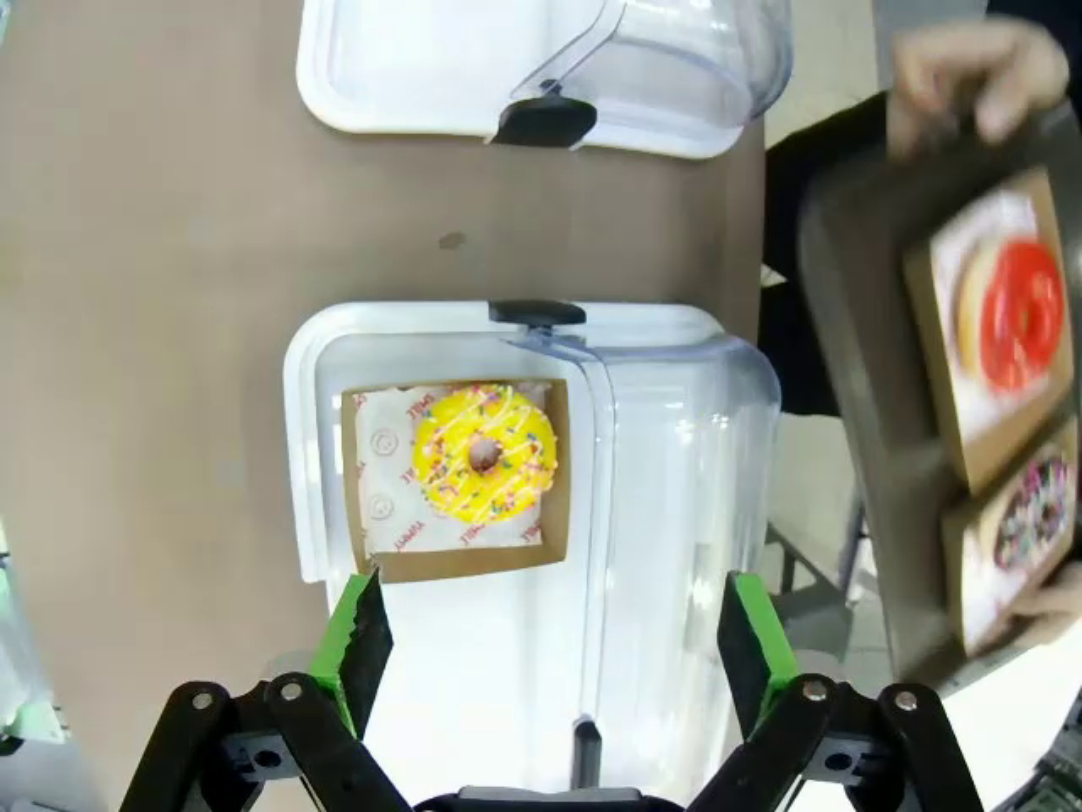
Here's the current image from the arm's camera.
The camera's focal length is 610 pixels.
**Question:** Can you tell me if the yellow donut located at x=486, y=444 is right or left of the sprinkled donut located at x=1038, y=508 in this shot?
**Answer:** left

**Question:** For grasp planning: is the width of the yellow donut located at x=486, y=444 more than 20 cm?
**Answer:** Nope

